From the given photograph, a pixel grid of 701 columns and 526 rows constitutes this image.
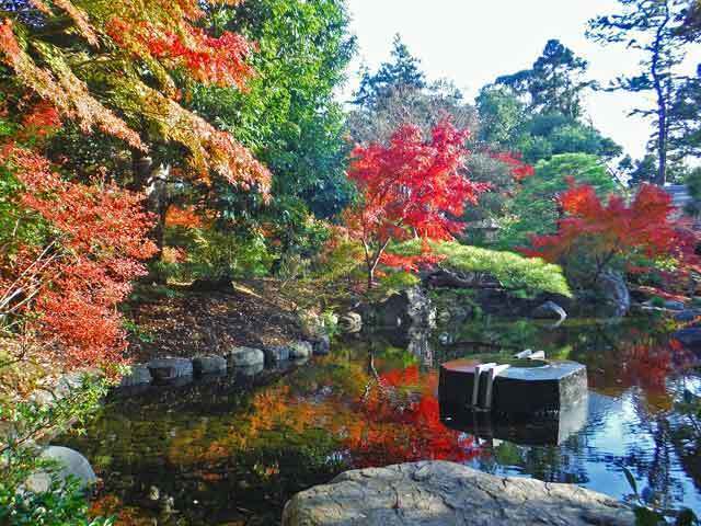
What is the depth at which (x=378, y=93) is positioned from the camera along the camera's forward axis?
26.2m

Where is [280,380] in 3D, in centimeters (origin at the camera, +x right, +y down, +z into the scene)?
(-105, 178, 786)

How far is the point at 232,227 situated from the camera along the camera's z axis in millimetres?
9828

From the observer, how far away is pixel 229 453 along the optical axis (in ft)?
15.8

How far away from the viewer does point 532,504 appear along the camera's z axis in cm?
315

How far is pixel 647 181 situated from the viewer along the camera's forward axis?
23812 mm

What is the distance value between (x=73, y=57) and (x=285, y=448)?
536 centimetres

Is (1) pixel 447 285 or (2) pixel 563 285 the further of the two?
(1) pixel 447 285

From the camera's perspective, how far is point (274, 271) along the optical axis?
12.0 m

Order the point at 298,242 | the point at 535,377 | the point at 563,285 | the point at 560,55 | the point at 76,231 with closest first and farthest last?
the point at 76,231 → the point at 535,377 → the point at 298,242 → the point at 563,285 → the point at 560,55

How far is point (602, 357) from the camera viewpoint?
31.6ft

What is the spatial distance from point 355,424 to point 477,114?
2019 cm

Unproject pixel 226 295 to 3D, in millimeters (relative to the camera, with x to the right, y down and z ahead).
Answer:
(-2507, 652, 10484)

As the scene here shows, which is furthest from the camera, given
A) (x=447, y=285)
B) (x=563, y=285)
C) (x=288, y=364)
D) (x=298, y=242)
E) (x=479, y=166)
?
(x=479, y=166)

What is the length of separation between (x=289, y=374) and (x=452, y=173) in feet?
22.4

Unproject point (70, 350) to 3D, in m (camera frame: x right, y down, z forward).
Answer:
(-2.70, 0.84, 5.02)

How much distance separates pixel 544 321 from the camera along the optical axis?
1499cm

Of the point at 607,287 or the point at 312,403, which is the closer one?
the point at 312,403

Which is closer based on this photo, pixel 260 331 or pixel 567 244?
pixel 260 331

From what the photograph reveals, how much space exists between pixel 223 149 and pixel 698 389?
7.27m

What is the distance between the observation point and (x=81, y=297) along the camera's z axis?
5.14 metres

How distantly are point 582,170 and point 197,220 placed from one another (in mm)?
13666

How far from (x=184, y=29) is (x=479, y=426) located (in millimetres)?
5714
